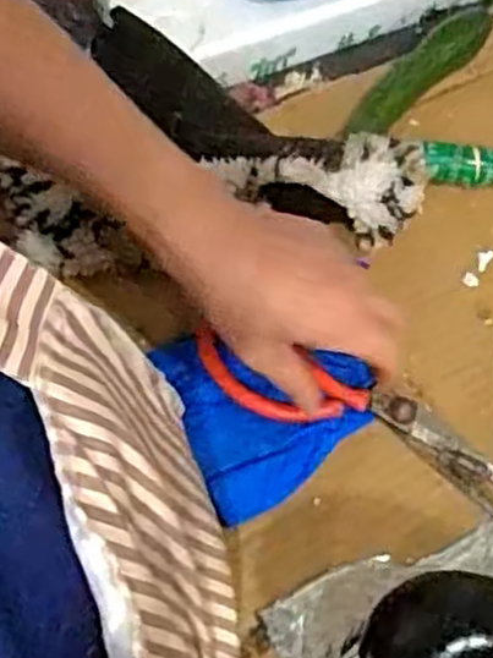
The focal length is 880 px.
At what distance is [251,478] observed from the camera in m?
0.476

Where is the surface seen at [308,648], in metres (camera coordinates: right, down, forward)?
(0.031, 0.154, 0.444)

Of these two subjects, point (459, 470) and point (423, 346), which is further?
point (423, 346)

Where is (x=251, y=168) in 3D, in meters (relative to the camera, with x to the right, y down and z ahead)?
(0.003, -0.093, 0.500)

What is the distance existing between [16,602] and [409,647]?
21.4 cm

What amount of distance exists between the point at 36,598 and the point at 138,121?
0.251 metres

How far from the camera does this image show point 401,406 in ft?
1.605

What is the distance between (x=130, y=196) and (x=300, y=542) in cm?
20.0

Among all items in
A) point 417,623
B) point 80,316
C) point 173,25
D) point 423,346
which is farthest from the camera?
point 173,25

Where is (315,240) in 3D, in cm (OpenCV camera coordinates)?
(3.4, -4.5, 43.4)

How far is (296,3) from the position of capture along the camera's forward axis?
23.43 inches

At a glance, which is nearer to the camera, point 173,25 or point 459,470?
point 459,470

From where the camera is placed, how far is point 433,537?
1.537 feet

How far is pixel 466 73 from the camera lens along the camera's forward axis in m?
0.609

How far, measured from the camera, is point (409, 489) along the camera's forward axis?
479mm

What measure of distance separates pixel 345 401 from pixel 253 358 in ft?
0.273

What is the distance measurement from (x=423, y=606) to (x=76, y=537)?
0.205 m

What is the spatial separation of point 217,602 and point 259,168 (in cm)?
24.4

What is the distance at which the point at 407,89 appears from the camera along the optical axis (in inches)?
22.39

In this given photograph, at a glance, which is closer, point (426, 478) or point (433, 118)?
point (426, 478)

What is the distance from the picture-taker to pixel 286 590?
458mm

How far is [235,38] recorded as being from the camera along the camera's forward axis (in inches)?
23.39

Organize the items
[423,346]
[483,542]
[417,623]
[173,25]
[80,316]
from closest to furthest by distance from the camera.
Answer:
[80,316] < [417,623] < [483,542] < [423,346] < [173,25]
